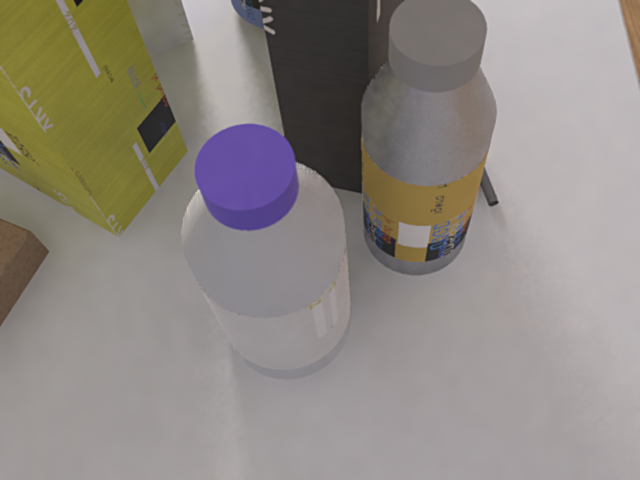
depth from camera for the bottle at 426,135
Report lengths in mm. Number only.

247

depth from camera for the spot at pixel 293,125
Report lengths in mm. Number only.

323

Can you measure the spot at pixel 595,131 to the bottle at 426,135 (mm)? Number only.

160

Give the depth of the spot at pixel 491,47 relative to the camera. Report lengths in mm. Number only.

396

